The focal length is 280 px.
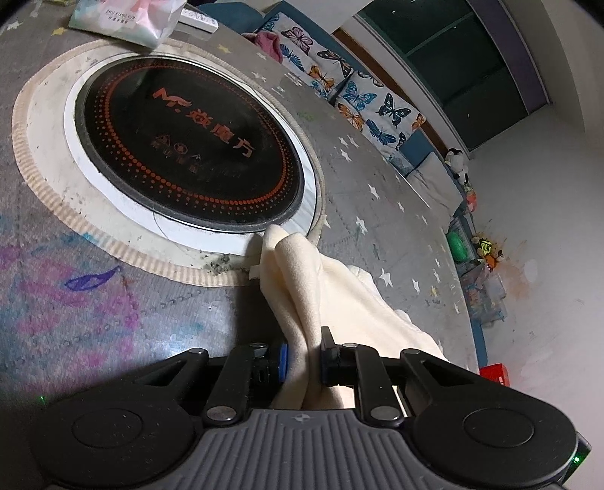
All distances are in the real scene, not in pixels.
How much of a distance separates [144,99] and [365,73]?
1.770 metres

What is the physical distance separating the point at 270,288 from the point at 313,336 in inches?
1.47

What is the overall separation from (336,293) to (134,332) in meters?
0.135

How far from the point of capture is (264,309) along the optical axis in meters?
0.174

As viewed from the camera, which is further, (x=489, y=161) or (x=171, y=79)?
(x=489, y=161)

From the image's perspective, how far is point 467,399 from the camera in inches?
2.29

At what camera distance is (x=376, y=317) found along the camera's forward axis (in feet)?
0.696

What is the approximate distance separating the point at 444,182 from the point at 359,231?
2.097m

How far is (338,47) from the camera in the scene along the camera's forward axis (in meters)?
1.343

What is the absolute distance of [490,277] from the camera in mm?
1759

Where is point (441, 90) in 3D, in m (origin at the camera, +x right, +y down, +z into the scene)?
(1.369, -1.744, 2.115)

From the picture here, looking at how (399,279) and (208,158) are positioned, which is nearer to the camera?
(208,158)

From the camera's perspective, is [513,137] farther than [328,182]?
Yes

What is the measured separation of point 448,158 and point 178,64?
242.5 centimetres

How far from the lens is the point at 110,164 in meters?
0.135

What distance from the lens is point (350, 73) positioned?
1436mm

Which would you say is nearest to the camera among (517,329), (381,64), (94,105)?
(94,105)

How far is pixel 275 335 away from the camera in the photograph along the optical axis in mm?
171

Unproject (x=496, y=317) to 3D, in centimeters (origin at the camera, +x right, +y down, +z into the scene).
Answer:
(145.6, 38.3, 172.8)

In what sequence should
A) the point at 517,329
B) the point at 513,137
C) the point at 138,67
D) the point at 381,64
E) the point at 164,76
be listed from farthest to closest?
the point at 513,137, the point at 381,64, the point at 517,329, the point at 164,76, the point at 138,67

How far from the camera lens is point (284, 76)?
0.399 metres

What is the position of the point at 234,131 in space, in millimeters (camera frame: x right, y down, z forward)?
(-65, -129, 240)

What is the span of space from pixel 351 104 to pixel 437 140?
3.823 feet
